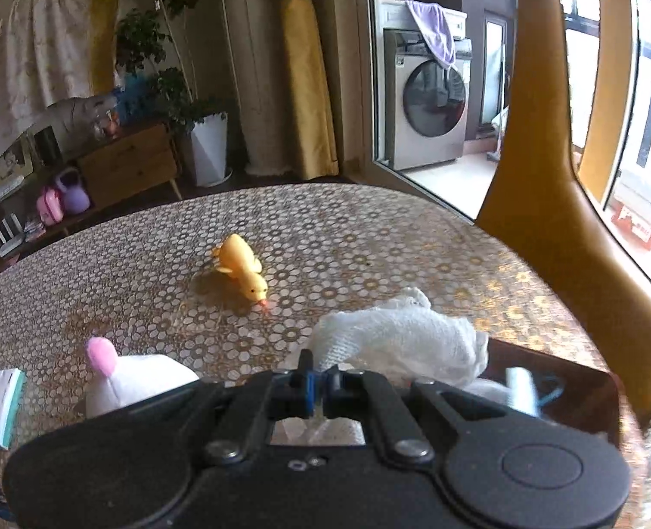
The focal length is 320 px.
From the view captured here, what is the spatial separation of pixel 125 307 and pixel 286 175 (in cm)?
142.1

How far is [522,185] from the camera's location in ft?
1.87

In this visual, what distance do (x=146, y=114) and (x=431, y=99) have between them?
1557 mm

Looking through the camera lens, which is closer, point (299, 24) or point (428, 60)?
point (299, 24)

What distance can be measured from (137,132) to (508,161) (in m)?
1.54

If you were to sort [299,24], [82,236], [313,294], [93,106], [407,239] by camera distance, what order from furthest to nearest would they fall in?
[93,106] > [299,24] > [82,236] > [407,239] > [313,294]

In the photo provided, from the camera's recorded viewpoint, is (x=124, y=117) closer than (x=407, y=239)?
No

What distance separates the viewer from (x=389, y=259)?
0.39 meters

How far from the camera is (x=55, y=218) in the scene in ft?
4.12

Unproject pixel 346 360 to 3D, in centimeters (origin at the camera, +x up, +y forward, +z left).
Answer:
(-3.4, 11.2, -0.8)

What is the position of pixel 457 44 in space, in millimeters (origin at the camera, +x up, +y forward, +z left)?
(1251, 1385, -744)

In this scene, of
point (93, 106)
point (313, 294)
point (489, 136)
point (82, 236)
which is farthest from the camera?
point (489, 136)

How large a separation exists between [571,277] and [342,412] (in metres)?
0.61

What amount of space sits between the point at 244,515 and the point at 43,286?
0.61 m

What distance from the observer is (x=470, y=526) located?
0.115 ft

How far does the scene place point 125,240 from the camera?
0.48 meters

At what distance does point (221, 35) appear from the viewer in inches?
51.10

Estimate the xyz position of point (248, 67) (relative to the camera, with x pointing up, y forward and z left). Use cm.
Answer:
(97.0, 132.8, 37.0)

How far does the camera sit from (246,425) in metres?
0.06

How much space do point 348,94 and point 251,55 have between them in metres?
0.51

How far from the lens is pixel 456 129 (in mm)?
1735

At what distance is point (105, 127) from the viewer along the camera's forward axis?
1270 mm

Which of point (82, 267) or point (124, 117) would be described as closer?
point (82, 267)
